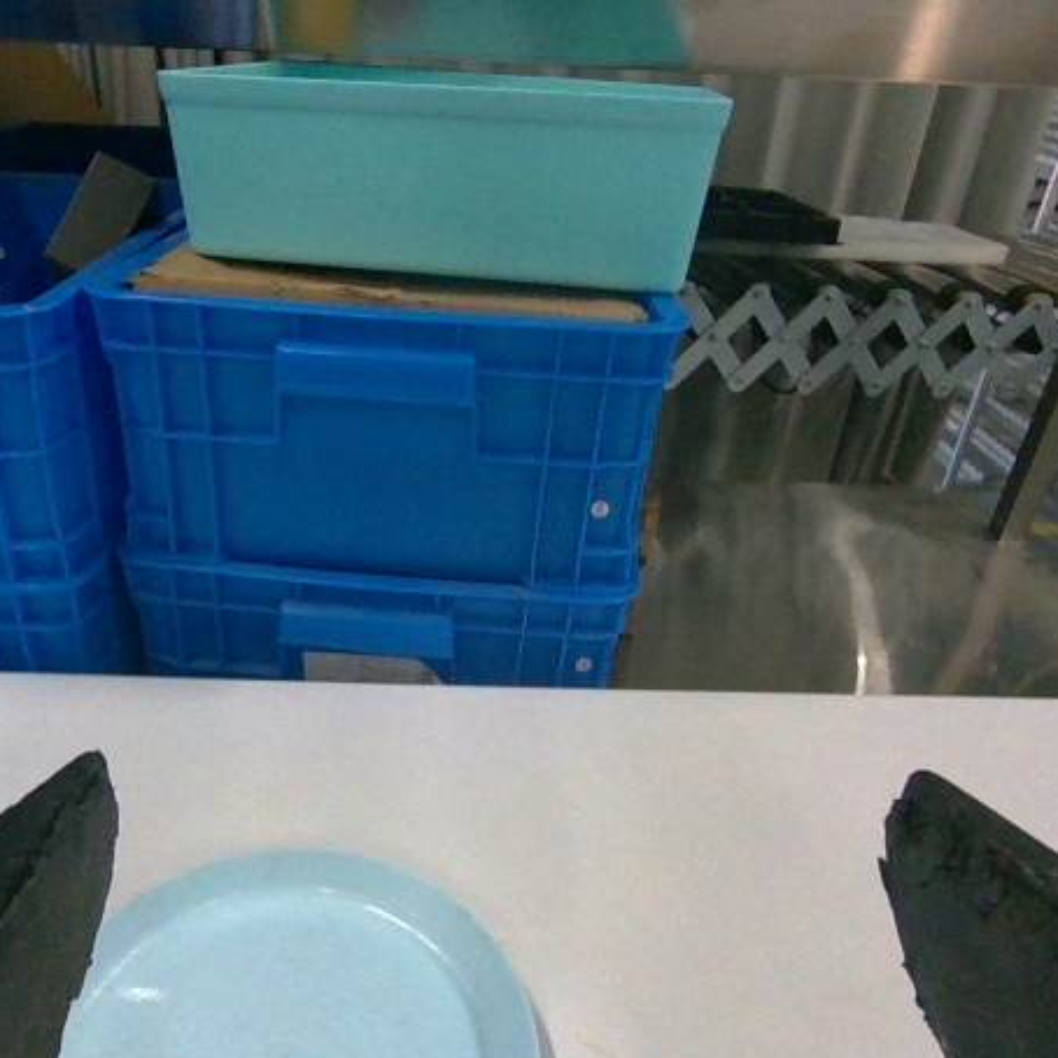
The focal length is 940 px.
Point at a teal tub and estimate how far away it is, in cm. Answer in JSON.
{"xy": [439, 166], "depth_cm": 51.0}
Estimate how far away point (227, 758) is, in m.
0.482
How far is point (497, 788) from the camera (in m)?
0.471
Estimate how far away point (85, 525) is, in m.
0.532
